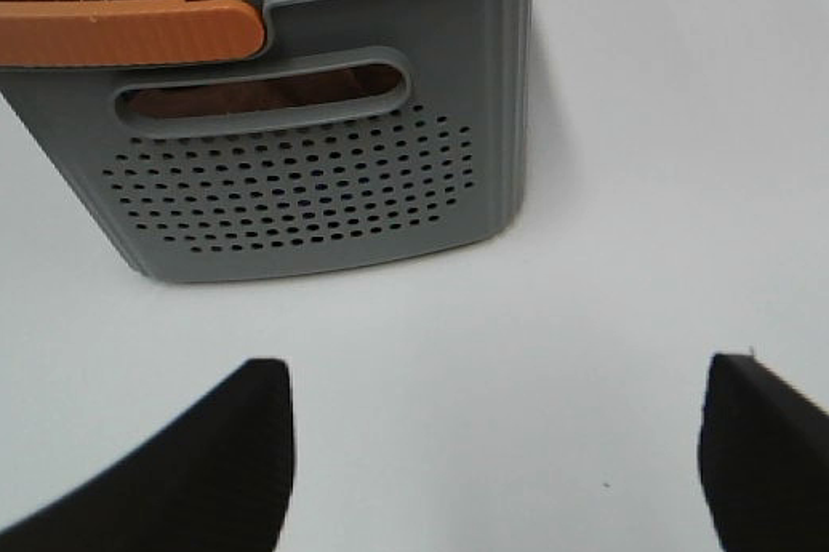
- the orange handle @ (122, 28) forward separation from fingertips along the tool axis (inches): 7.6
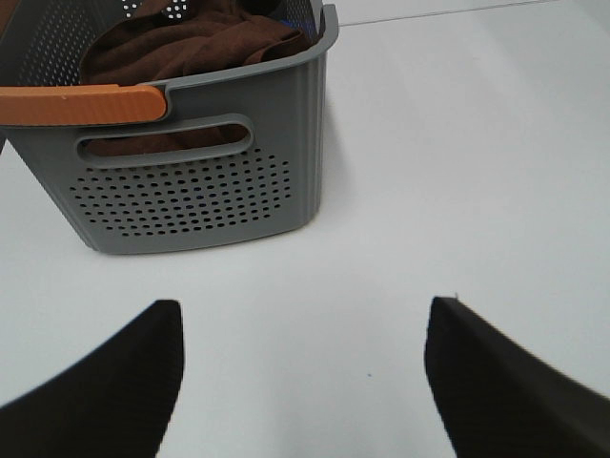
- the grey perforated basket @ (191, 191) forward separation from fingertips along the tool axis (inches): 10.0
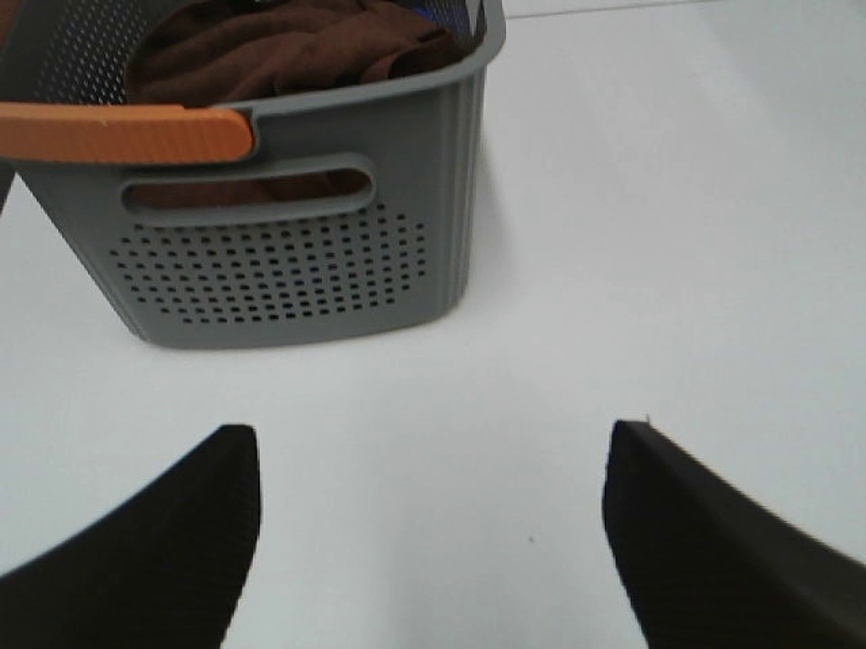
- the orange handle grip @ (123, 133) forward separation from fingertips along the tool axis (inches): 7.5
